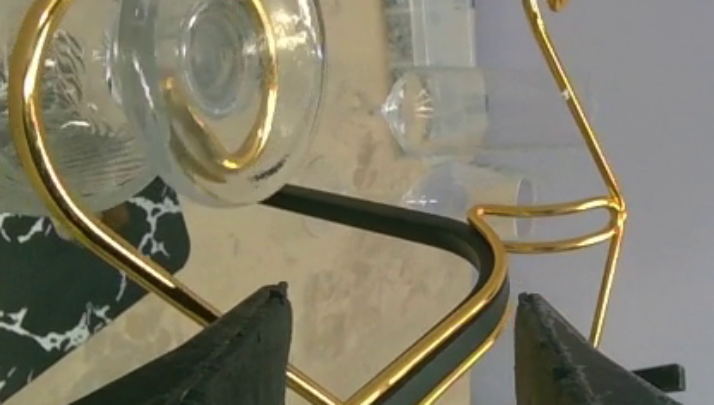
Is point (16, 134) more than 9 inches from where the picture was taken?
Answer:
No
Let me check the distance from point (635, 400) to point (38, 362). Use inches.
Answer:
14.0 inches
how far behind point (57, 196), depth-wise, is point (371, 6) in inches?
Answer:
22.4 inches
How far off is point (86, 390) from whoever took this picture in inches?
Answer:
17.1 inches
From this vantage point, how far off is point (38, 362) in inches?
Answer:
15.1 inches
